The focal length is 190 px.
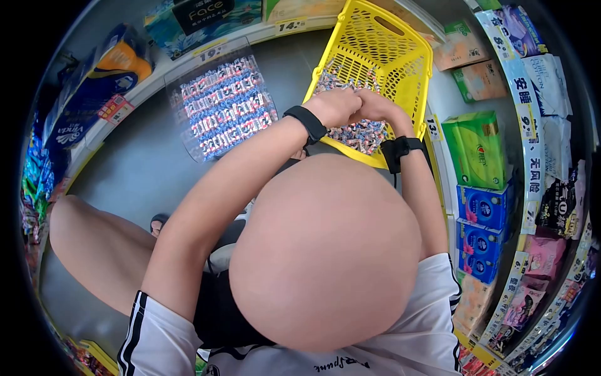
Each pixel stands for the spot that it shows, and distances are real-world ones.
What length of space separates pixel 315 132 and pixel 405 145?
0.549ft

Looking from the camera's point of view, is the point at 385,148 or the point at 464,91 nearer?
the point at 385,148

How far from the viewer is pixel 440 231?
254 mm

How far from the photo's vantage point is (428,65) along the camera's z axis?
0.389m

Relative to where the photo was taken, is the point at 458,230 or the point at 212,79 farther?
the point at 458,230

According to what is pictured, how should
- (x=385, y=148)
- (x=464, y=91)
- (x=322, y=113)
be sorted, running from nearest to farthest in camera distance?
(x=322, y=113) → (x=385, y=148) → (x=464, y=91)

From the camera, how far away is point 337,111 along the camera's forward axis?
27.3 cm

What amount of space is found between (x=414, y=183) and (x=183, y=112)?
61.1 cm

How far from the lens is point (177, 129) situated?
1.476 feet

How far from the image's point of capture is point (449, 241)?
2.305 ft

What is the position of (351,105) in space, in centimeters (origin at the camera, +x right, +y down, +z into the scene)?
(7.0, -15.6, 30.5)

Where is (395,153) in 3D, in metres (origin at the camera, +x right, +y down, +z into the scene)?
(0.159, -0.080, 0.331)

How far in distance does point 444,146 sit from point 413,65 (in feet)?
1.029

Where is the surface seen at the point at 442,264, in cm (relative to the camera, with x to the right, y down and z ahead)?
(20.4, 10.6, 23.4)

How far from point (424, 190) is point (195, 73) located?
67.3 cm

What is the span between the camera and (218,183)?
0.583ft

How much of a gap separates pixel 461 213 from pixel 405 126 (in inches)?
25.24

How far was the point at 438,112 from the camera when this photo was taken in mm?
544

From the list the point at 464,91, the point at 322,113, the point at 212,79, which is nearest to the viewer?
the point at 322,113

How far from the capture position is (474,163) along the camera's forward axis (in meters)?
0.491

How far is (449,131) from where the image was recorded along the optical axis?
0.529 m

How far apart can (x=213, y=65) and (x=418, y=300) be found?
0.739 m
